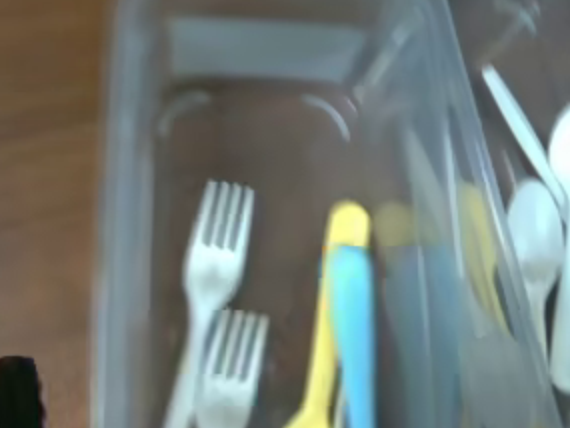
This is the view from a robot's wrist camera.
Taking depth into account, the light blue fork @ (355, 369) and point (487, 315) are 81 millimeters apart.
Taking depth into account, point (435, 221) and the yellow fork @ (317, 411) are 118 millimeters apart.
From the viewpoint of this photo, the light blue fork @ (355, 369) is 318 millimeters away.
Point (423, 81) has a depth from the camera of 315 millimeters.
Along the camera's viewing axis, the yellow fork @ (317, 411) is 315 millimeters out.
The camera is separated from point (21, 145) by 332 millimeters.
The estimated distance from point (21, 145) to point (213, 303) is 122 millimeters.
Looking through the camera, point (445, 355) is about 340 millimeters away.
